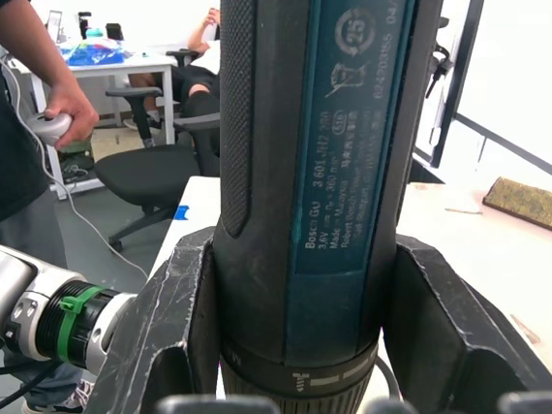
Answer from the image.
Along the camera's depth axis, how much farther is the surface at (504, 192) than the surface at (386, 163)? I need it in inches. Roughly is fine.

21 inches

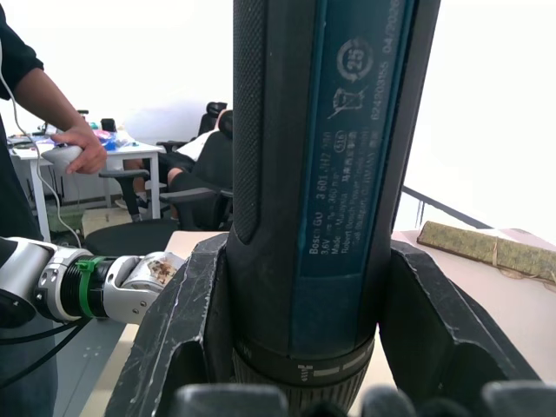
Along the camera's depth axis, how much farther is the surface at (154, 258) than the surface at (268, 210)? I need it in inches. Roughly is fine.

10 inches

